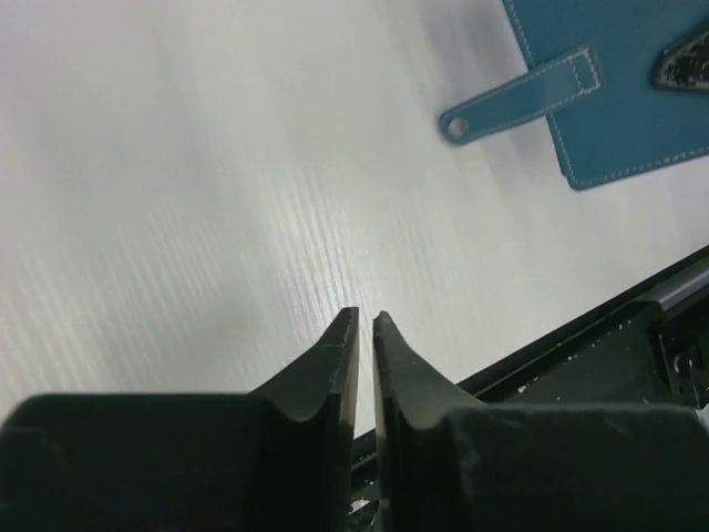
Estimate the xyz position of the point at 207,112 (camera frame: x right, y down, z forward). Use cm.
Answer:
(-6.7, -6.7, 18.8)

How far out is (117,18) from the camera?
17.3 centimetres

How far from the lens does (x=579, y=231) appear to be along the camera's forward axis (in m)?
0.29

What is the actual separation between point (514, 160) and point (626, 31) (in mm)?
97

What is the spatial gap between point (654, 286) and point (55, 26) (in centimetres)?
39.4

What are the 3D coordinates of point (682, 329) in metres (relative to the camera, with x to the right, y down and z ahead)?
(0.245, 0.048, 0.325)

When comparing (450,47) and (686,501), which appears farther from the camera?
(450,47)

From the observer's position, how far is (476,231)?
25.3cm

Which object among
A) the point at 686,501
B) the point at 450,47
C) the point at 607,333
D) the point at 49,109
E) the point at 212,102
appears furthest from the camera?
the point at 607,333

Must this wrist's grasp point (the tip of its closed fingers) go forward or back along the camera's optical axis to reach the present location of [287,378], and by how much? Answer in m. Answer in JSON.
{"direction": "back", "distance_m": 0.062}

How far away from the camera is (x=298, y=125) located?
206 mm

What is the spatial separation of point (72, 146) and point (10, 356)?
8.2 cm

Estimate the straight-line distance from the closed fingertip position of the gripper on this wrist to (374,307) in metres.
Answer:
0.07

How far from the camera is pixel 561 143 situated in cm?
20.9

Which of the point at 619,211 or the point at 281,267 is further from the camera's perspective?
the point at 619,211

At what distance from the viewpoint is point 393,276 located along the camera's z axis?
22.8 cm

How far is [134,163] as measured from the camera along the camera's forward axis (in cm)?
17.6

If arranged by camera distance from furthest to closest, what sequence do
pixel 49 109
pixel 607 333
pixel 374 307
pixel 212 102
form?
pixel 607 333, pixel 374 307, pixel 212 102, pixel 49 109

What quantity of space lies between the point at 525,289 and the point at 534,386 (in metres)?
0.06

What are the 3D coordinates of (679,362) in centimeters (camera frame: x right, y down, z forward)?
(24.0, 7.2, 32.2)

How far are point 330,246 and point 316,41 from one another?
10.0cm

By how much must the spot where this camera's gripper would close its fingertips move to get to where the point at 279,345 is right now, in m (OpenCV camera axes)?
(-0.038, 0.017, 0.053)

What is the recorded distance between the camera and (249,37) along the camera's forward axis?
19.6 cm

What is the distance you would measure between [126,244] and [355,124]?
0.394 ft

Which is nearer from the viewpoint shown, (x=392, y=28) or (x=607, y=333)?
(x=392, y=28)

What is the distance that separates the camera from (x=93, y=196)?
0.17m

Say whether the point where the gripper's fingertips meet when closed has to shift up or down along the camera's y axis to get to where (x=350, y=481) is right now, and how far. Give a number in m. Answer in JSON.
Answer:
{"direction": "down", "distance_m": 0.087}
